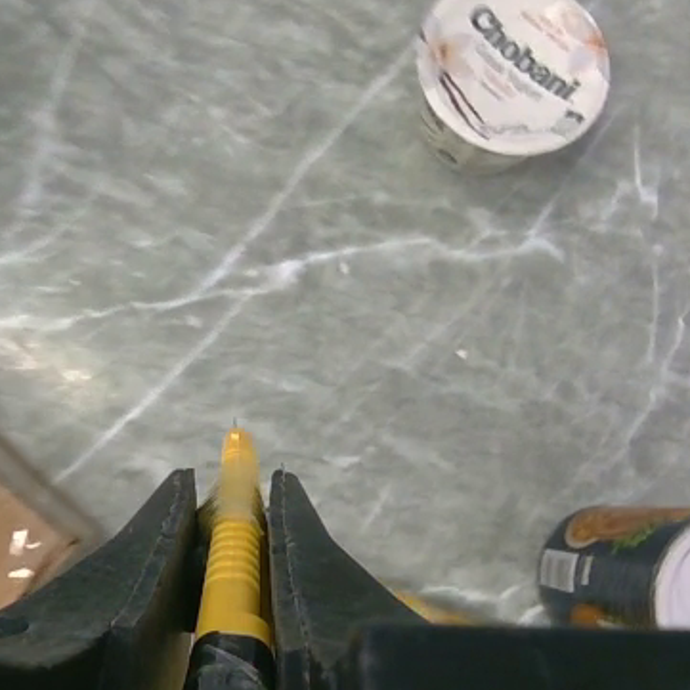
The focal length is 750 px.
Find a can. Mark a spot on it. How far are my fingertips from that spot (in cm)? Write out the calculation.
Where the fingertips would meet: pixel (232, 490), depth ~ 14.9 cm
Can: pixel (509, 56), depth ~ 36.6 cm
Forward = object depth - fingertip depth = 36.6 - 14.9 = 21.7 cm
Right of the fingertips ~ 12.8 cm
Down from the fingertips ~ -18.5 cm
Distance = sqrt(forward**2 + right**2 + down**2) = sqrt(21.7**2 + 12.8**2 + (-18.5)**2) = 31.3 cm
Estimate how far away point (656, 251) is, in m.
0.411
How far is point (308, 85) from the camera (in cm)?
41.4
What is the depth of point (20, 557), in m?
0.297
